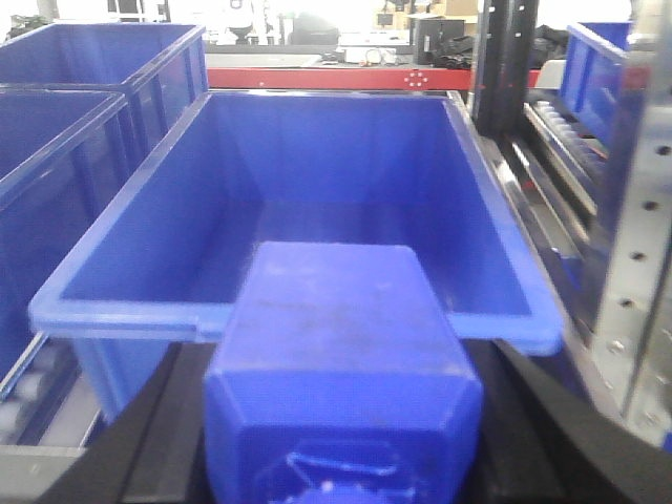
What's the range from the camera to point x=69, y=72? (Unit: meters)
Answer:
That's 1.153 m.
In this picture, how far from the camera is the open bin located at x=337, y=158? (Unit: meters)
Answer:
It's about 0.775 m away.
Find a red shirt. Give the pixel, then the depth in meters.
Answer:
I'd need a view that shows the red shirt, and this one doesn't.
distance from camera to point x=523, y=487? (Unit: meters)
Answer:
That's 0.070 m.
